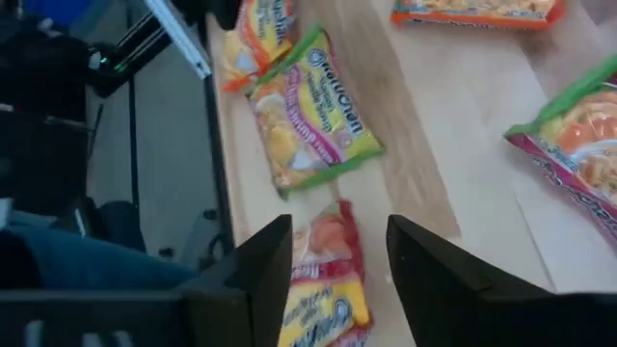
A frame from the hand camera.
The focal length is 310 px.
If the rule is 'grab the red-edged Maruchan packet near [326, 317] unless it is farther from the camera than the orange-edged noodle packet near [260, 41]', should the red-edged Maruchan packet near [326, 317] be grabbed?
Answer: yes
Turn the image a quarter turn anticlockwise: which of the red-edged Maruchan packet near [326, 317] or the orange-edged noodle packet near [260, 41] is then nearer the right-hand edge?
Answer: the red-edged Maruchan packet
